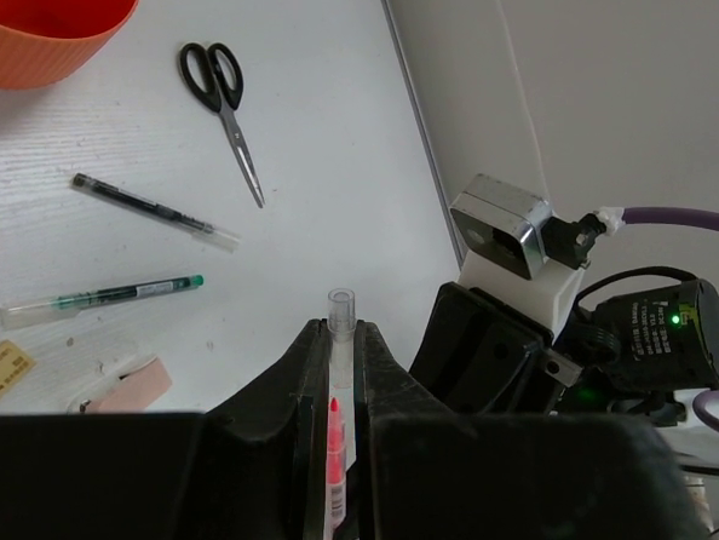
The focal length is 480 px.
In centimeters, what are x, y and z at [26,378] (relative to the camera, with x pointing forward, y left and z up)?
(29.7, 21.1, -6.8)

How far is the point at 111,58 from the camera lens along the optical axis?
0.374 metres

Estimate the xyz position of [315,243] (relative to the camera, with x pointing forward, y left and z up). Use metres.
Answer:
(0.520, 0.048, 0.028)

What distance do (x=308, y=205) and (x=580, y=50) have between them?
1.455 ft

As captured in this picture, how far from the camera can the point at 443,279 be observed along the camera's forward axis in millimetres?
728

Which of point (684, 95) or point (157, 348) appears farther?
point (684, 95)

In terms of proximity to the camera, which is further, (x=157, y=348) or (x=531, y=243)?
(x=157, y=348)

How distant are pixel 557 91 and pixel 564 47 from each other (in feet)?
0.186

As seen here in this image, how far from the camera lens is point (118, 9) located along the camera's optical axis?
29.8 cm

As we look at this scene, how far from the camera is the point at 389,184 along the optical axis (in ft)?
2.133

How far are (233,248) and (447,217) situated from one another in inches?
16.82

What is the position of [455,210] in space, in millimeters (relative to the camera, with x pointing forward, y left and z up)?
(214, -43, 27)

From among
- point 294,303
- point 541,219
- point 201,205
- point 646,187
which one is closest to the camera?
point 541,219

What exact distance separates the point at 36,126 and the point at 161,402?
21.5 cm

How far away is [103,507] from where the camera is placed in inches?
1.19

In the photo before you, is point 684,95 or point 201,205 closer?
point 201,205

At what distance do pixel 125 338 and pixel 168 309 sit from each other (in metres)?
0.041

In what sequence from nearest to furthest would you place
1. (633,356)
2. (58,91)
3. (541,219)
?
1. (541,219)
2. (633,356)
3. (58,91)

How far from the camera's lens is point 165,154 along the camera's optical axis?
397mm

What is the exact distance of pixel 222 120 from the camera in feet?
1.468

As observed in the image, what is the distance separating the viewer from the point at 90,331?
1.084ft

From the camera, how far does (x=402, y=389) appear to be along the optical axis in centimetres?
8.9

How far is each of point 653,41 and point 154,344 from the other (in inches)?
26.57
